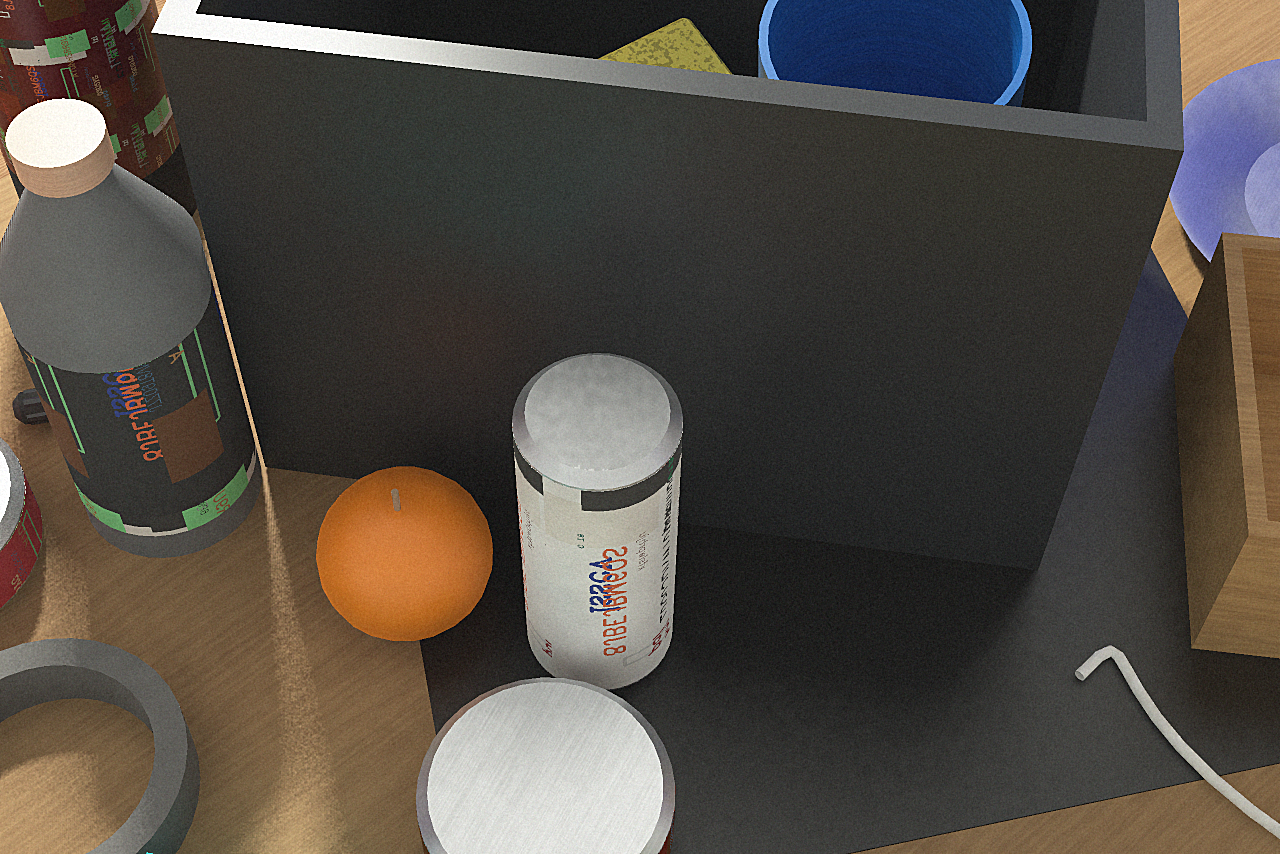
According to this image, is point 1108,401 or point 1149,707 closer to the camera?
point 1149,707

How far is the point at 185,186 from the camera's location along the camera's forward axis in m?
0.780

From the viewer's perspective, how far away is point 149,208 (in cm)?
58.7

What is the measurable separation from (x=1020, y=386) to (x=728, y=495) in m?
0.126

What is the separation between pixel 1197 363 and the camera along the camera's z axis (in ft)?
2.323

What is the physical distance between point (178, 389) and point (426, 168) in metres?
0.126

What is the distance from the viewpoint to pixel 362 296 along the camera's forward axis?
0.620 m

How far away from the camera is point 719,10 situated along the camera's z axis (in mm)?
741

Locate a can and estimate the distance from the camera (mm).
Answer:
(598, 516), 562 mm

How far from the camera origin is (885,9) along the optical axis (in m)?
0.637

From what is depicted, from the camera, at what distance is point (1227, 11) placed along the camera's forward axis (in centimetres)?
88.3

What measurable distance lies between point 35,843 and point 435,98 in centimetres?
29.0

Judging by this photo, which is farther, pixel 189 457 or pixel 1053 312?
pixel 189 457

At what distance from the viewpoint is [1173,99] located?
20.67 inches

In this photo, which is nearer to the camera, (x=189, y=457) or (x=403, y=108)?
(x=403, y=108)

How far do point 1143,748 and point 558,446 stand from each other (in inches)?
9.70

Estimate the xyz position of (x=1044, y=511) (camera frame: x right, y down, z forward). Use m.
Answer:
(0.146, 0.030, 0.658)

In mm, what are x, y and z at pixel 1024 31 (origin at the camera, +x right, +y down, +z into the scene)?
(124, -127, 586)
